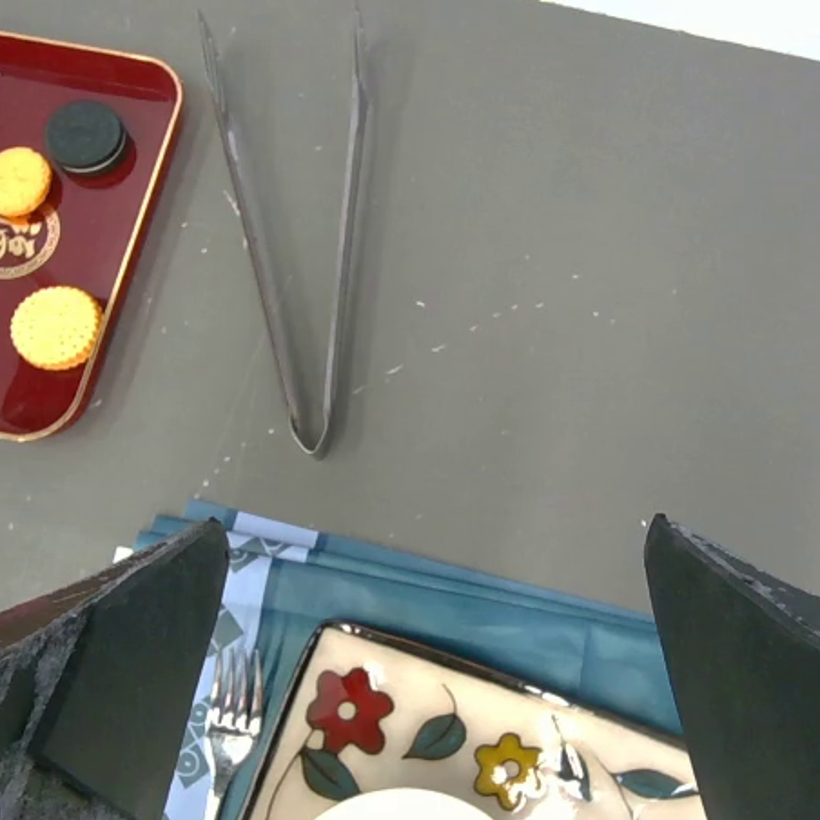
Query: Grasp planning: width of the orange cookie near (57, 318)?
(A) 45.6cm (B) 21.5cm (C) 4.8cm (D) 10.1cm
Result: (C)
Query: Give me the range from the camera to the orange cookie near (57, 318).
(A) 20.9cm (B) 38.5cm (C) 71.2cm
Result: (B)
